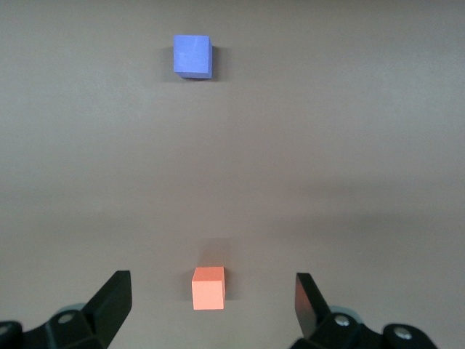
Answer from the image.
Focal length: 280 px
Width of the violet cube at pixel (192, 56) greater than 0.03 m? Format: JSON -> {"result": true}
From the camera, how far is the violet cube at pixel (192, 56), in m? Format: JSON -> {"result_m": 0.477}
